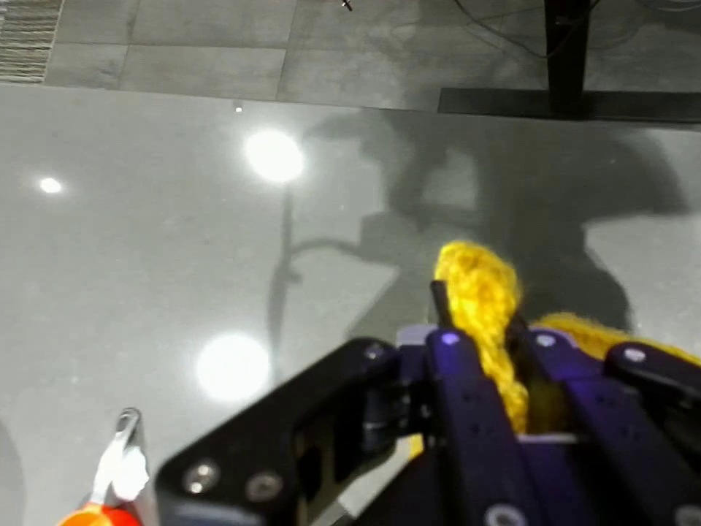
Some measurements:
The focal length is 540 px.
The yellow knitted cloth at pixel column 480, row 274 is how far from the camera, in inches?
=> Estimated at 6.0 in.
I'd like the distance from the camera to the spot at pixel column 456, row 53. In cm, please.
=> 128.6 cm, roughly.
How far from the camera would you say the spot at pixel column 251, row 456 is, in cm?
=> It's roughly 8.9 cm from the lens.
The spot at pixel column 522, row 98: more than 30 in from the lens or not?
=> Yes
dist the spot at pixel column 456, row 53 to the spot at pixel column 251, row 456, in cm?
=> It's about 134.1 cm.
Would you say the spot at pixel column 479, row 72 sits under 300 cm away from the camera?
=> Yes
